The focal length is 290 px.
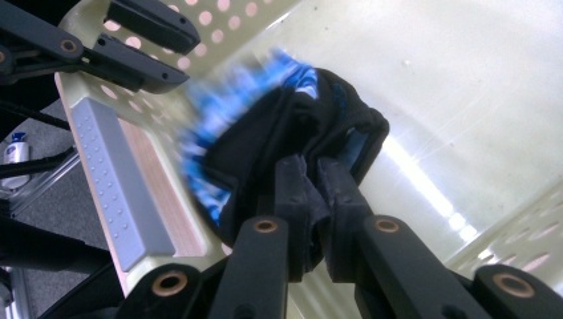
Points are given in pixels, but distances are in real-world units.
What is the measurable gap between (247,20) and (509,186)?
0.611ft

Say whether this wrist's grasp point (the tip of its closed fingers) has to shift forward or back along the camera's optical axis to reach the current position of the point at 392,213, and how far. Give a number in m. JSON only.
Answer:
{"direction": "forward", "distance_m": 0.035}

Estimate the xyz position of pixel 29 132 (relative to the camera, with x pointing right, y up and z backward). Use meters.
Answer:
(-1.121, 0.121, -1.279)

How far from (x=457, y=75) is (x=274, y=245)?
159mm

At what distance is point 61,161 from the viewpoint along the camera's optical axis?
1.147 meters

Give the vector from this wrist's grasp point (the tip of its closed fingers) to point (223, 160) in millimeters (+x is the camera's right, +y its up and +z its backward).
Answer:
(-32, 6, -4)

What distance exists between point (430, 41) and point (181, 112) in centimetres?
17.2

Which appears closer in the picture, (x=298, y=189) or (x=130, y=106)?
(x=298, y=189)

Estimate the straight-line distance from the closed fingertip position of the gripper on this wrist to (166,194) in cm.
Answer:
6.0

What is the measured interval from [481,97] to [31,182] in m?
1.541

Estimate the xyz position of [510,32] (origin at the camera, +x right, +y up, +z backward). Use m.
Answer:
(0.131, 0.072, -0.163)

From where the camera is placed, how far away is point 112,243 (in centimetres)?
9.0

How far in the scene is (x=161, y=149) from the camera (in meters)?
0.152

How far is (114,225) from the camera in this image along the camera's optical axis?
0.305 feet

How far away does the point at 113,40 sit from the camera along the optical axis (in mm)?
124

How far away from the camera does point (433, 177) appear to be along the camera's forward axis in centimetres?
14.8

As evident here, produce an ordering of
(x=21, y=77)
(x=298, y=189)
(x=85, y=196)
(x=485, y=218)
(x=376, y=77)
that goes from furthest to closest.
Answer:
(x=85, y=196) > (x=376, y=77) > (x=485, y=218) > (x=21, y=77) > (x=298, y=189)

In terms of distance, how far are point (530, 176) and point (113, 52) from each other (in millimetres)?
198

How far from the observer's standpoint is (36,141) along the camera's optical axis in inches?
48.91

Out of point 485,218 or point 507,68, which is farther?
point 507,68

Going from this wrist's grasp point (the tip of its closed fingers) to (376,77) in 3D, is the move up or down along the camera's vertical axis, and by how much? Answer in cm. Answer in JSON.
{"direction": "up", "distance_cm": 5.7}

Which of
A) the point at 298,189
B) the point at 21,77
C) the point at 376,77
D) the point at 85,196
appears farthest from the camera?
the point at 85,196

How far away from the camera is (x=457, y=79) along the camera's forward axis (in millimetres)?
163

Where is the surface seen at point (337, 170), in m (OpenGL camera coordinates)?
(0.018, -0.004, -0.090)

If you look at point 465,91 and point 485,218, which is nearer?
point 485,218

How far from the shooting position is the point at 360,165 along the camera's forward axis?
0.105 m

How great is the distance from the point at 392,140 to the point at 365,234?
10.9cm
